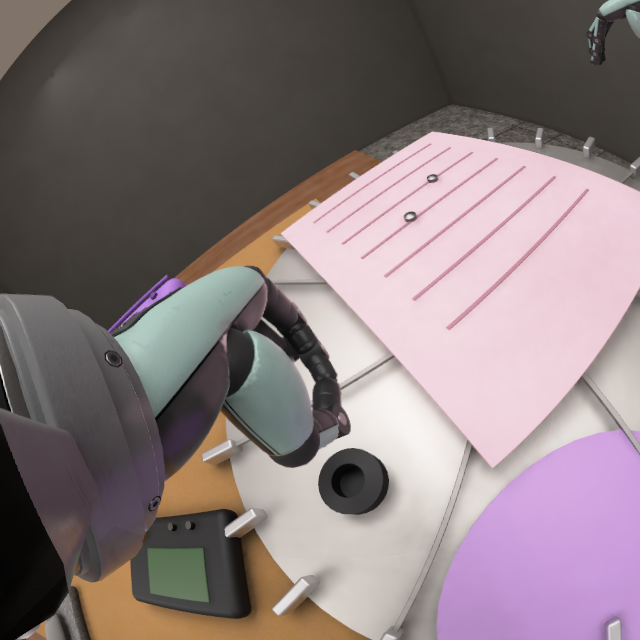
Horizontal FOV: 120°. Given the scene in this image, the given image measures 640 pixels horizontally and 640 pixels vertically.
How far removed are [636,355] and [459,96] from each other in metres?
3.194

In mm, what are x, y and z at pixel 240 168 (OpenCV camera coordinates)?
(-691, -1317, 2366)

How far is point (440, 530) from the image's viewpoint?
0.213 m

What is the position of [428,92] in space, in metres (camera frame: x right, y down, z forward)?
(1.072, -2.248, 2.293)

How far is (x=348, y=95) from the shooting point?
7.144 ft

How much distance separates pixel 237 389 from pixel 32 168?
319.4 centimetres

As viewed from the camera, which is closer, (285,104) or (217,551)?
(217,551)

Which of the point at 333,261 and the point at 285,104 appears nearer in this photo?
the point at 333,261

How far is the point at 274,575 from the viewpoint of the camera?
0.265 m

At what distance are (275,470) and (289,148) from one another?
2.655 metres

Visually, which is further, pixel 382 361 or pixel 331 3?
pixel 331 3

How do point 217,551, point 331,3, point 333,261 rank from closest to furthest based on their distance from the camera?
1. point 217,551
2. point 333,261
3. point 331,3

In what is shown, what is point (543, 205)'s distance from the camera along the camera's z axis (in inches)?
12.49

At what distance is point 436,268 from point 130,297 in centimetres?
323.3

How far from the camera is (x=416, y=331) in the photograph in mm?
313

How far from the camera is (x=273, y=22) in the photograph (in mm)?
1573

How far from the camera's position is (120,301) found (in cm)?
275.5

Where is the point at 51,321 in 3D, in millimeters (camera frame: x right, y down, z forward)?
(-46, 0, 38)

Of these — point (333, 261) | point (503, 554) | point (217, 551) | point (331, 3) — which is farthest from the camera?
point (331, 3)

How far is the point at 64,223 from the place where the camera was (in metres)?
2.023

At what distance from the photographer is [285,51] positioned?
1779mm

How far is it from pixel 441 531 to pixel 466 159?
0.567 metres

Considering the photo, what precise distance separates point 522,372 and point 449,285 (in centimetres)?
13.4
